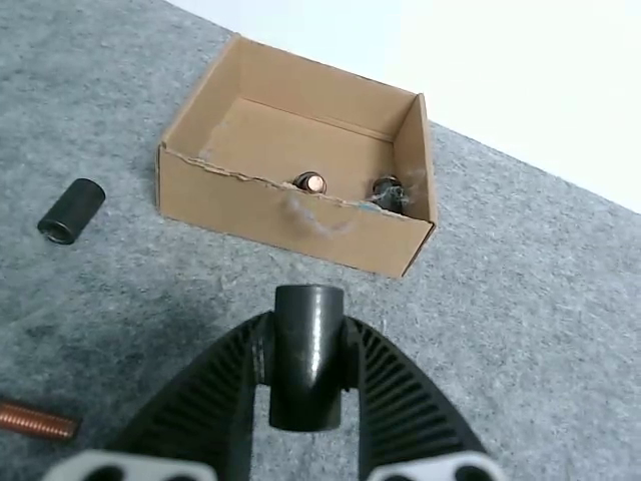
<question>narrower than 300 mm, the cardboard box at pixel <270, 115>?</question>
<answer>yes</answer>
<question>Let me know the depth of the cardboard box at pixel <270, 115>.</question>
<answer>The cardboard box at pixel <270, 115> sits about 361 mm away.</answer>
